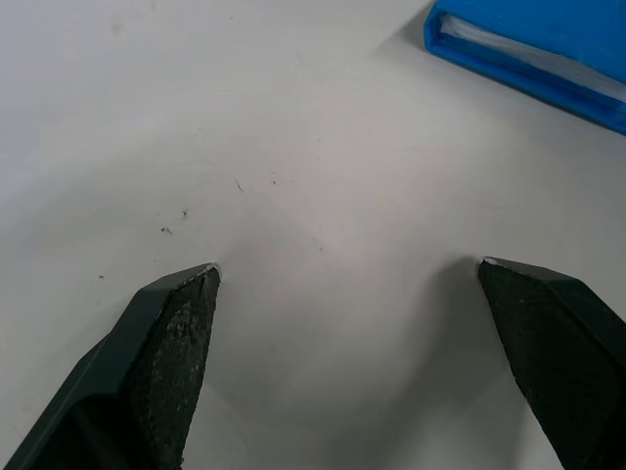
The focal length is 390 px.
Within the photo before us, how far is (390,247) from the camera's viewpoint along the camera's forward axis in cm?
10.9

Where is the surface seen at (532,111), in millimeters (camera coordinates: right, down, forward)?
(77, -44, 134)

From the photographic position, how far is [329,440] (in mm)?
86

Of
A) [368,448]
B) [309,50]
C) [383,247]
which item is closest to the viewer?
[368,448]

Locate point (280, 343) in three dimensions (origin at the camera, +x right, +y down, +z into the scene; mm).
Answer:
(-8, 27, 97)

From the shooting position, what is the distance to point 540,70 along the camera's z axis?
129 millimetres

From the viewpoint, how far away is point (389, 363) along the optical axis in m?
0.094

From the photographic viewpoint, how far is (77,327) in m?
0.100

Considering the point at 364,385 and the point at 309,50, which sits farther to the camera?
the point at 309,50

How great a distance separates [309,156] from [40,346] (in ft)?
0.299

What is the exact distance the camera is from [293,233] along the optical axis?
0.111m

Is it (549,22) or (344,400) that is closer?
(344,400)

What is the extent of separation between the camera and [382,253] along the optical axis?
0.354 ft

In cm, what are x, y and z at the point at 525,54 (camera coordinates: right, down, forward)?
(7.1, -6.1, 12.7)

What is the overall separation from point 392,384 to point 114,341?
6.2 cm

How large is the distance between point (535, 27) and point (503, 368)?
106 millimetres

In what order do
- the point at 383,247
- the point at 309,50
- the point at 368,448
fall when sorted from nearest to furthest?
the point at 368,448
the point at 383,247
the point at 309,50

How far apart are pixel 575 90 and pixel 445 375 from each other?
106 millimetres

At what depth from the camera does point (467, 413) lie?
0.088 metres

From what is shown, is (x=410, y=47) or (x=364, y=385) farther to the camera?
(x=410, y=47)

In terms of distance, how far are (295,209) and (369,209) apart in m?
0.022

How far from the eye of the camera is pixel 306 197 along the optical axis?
11.7 cm

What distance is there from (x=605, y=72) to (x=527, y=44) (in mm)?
24
